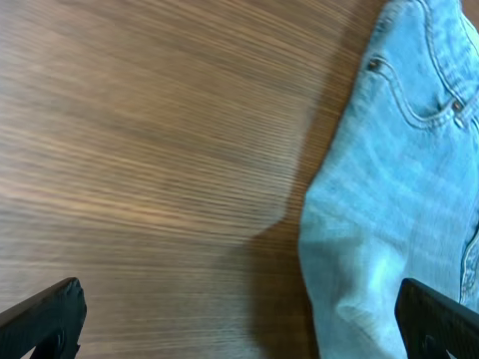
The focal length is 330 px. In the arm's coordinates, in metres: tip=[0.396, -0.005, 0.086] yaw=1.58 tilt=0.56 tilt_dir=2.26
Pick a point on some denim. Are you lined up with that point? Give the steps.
Denim: at (432, 208)
Where the gripper would land: (165, 220)
Gap right in the image ≈ 0.238 m
Gap up in the image ≈ -0.013 m, after correcting for the viewing angle (in raw pixels, the point is above the landing spot)
Image right, in the arm's axes = (cos(yaw), sin(yaw)) = (cos(1.58), sin(1.58)) = (-0.009, 1.000)
Image up, in the arm's axes = (-sin(yaw), cos(yaw)) = (-1.000, -0.009)
Move = gap right × image right + gap up × image up = 0.238 × (-0.009, 1.000) + (-0.013) × (-1.000, -0.009) = (0.011, 0.238) m
Target = tip + move = (0.396, -0.005) + (0.011, 0.238) = (0.407, 0.233) m
Length of the move = √(0.011² + 0.238²) = 0.238 m
Lined up (within 0.02 m)? 0.238 ≥ 0.02, so no
